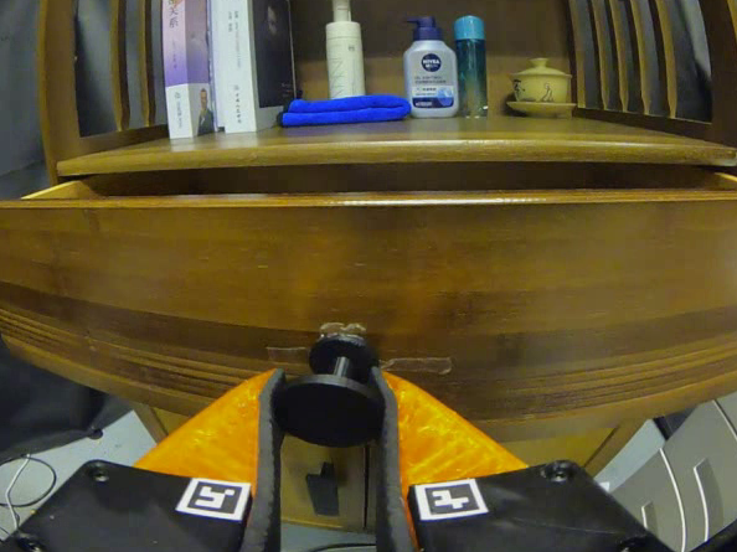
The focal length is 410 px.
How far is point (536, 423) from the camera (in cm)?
15.4
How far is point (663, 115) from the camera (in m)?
0.285
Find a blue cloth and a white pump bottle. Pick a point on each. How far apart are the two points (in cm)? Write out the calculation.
Blue cloth: pixel (380, 108), depth ≈ 41.9 cm
White pump bottle: pixel (346, 73), depth ≈ 45.6 cm
Offset across the image ≈ 7.1 cm
Depth offset = 45.6 − 41.9 = 3.7 cm
Straight-line distance = √(offset across the image² + depth offset²) = √(7.1² + 3.7²) = 8.0 cm
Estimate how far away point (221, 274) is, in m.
0.153
